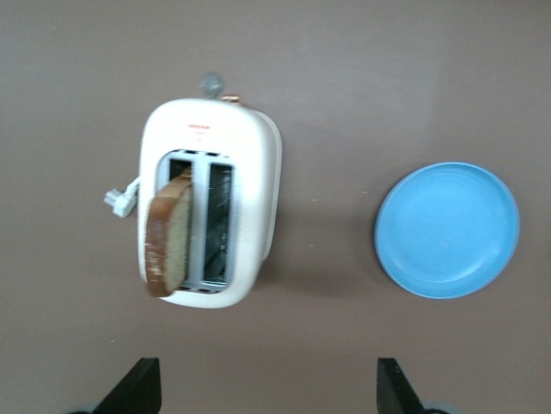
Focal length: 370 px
To center the blue plate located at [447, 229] on the tool axis, the gripper moves 23 centimetres to the right and 3 centimetres up.
The remaining forward travel before the fingers are even with the blue plate is 37 centimetres.
